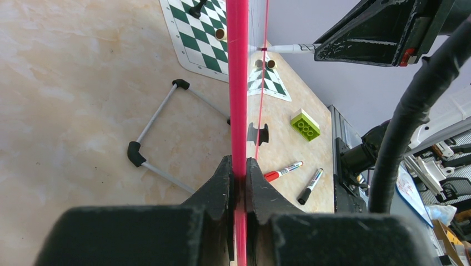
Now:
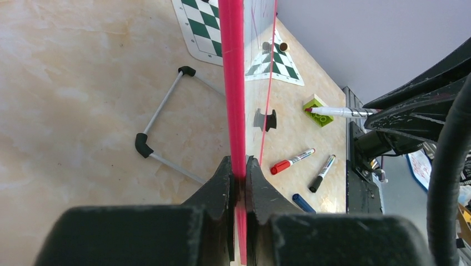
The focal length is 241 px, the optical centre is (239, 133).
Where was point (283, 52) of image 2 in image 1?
[271, 69]
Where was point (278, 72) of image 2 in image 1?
[266, 88]
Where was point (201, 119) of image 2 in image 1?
[190, 127]
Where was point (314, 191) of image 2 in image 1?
[302, 203]
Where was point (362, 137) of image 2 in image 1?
[348, 152]
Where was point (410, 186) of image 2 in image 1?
[397, 203]
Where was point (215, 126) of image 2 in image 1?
[204, 134]
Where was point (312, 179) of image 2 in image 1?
[301, 192]
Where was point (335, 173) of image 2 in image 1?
[323, 186]
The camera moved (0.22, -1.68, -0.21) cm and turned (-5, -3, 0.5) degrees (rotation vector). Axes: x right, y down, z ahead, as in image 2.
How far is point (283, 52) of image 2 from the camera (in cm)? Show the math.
In image 1: (271, 69)
Lens distortion: small
With the camera's turn undone = (271, 69) rotated by (5, 3, -0.5) degrees = (284, 45)
Shift in y = 45 - 52 = -7 px, too small to triangulate
Estimated depth ≈ 61.7 cm
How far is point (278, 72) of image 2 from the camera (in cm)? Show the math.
In image 1: (266, 88)
Lens distortion: small
With the camera's turn undone = (266, 88) rotated by (5, 3, -0.5) degrees = (279, 65)
Shift in y = 65 - 72 = -7 px, too small to triangulate
Estimated depth ≈ 53.8 cm
